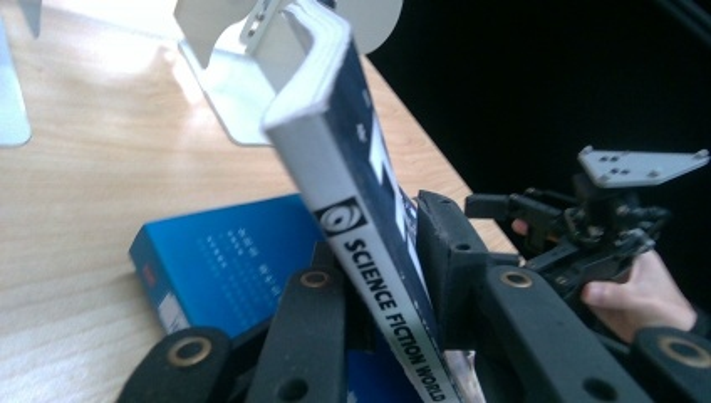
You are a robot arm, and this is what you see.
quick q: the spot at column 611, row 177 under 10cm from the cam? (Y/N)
N

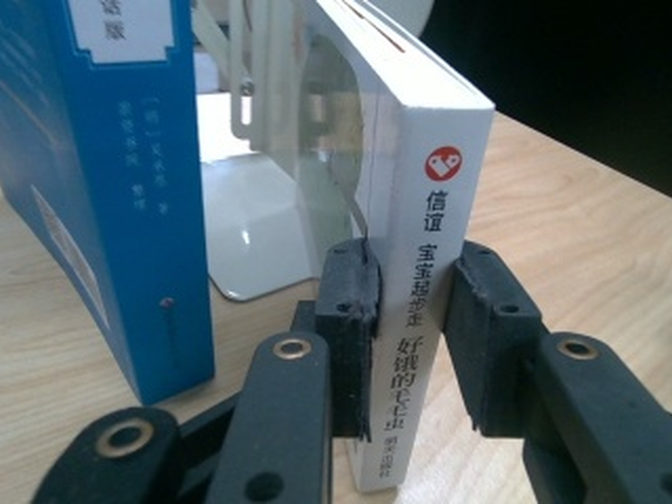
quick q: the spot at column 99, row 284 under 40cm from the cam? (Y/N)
Y

